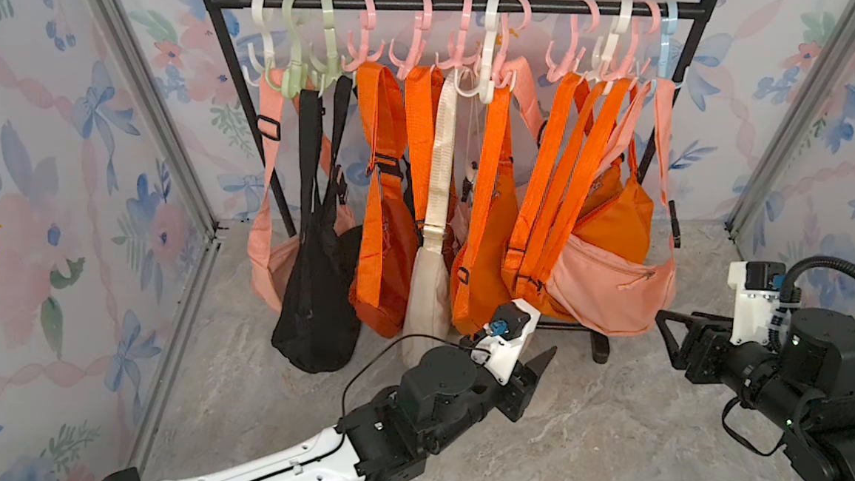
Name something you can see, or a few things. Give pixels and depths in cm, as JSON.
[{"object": "black crossbody bag", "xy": [316, 313], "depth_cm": 84.3}]
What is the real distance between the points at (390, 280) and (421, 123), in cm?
33.5
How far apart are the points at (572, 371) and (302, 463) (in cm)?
61.9
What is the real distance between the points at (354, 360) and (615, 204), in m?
0.534
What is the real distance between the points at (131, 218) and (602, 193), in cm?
82.2
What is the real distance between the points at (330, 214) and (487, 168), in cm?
27.9
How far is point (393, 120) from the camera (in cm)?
80.5
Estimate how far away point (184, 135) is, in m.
1.094
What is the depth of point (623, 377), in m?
0.999
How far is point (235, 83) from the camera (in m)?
0.777
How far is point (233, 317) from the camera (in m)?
1.078
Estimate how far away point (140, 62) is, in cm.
94.7
